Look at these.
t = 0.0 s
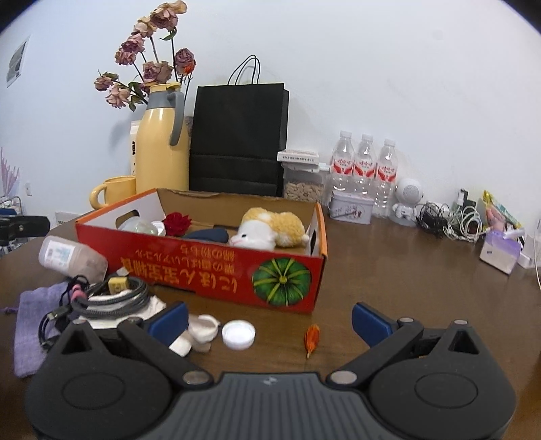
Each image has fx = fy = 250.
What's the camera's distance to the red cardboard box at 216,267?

I'd estimate 253 mm.

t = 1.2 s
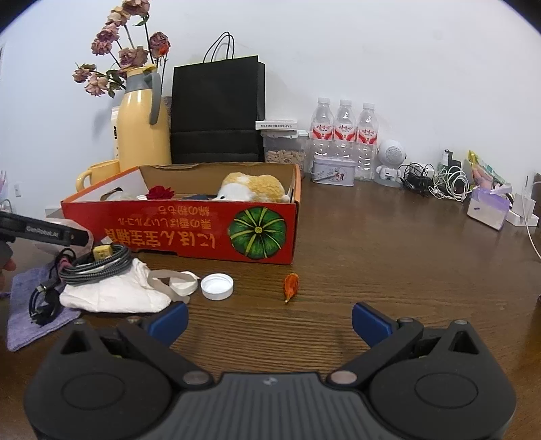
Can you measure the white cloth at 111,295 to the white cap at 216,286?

I get 97 mm.

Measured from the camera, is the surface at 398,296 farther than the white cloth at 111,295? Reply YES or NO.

YES

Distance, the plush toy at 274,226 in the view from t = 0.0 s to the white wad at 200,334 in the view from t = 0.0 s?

My estimate is 213 mm.

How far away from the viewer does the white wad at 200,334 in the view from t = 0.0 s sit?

Close to 209 mm.

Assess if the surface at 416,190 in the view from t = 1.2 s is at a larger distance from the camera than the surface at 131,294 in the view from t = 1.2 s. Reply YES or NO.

YES

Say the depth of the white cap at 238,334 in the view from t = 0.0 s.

About 214 mm.

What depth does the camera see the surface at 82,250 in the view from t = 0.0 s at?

227 mm, roughly.

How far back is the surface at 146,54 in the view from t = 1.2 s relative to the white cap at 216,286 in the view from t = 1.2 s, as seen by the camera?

242 mm more distance.

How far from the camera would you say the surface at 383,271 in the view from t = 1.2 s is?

That's 264 mm.

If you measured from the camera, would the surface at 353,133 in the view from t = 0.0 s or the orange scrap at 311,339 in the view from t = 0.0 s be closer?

That's the orange scrap at 311,339 in the view from t = 0.0 s.

